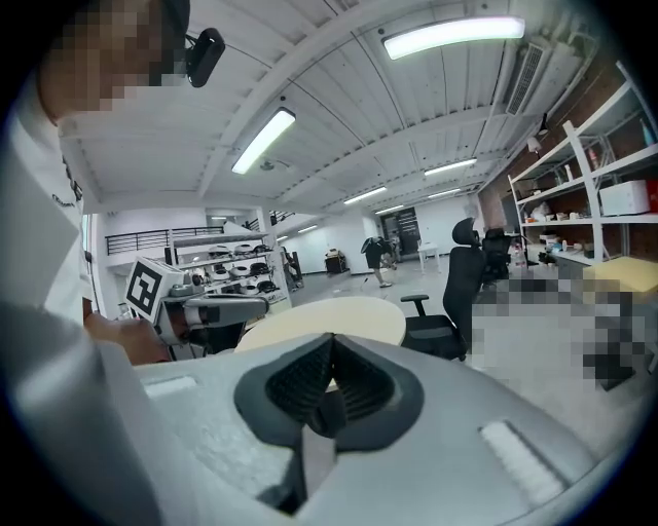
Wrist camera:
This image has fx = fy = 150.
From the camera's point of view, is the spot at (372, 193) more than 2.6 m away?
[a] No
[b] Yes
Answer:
b
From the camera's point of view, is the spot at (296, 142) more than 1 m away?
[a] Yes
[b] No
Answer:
a
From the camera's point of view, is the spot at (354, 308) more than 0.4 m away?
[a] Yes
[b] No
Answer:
a
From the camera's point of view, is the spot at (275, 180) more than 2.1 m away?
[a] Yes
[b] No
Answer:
a
